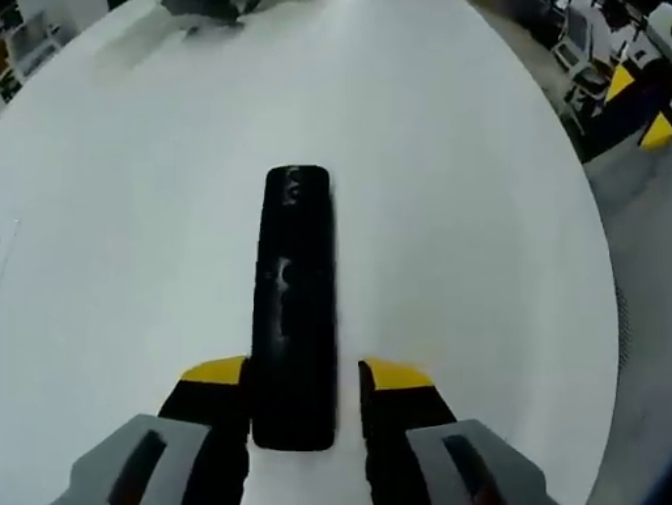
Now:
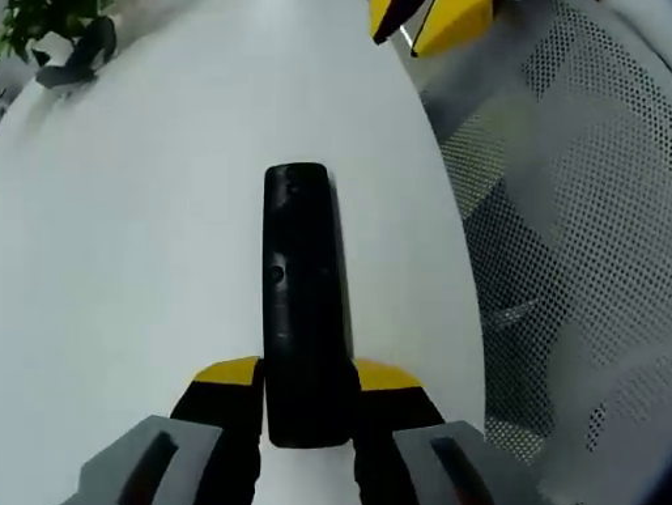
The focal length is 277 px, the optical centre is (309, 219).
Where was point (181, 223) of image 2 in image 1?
[459, 238]
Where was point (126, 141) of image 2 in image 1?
[344, 118]
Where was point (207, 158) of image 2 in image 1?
[465, 177]
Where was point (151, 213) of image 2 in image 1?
[421, 219]
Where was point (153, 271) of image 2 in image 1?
[438, 286]
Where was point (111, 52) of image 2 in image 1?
[253, 7]
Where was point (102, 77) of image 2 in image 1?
[248, 29]
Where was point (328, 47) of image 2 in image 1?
[513, 99]
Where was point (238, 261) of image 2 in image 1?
[512, 283]
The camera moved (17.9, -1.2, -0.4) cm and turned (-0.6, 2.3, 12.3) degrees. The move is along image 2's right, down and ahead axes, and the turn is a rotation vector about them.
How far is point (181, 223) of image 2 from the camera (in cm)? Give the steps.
Same point in image 1: (459, 238)
Lens distortion: too large to triangulate
Estimated depth ≈ 17.2 cm
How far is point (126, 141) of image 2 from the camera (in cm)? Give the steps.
Same point in image 1: (344, 118)
Lens distortion: too large to triangulate
Estimated depth ≈ 21.7 cm
